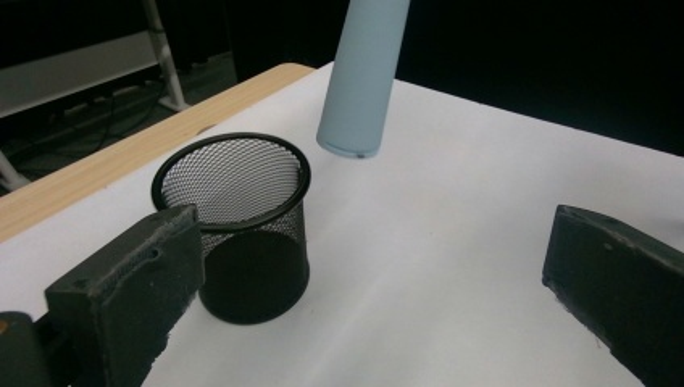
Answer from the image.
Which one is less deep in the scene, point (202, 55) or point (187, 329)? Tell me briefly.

Of point (202, 55) and point (187, 329), the shallower in depth is point (187, 329).

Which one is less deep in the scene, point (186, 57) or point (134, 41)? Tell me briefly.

Of point (186, 57) and point (134, 41), the shallower in depth is point (134, 41).

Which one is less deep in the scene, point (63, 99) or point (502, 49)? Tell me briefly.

Of point (63, 99) and point (502, 49), the shallower in depth is point (502, 49).

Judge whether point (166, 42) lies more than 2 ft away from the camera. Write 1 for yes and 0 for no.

1

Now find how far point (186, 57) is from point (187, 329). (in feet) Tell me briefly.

The real-world distance between point (187, 329) and point (186, 57) is approximately 7.1 ft.

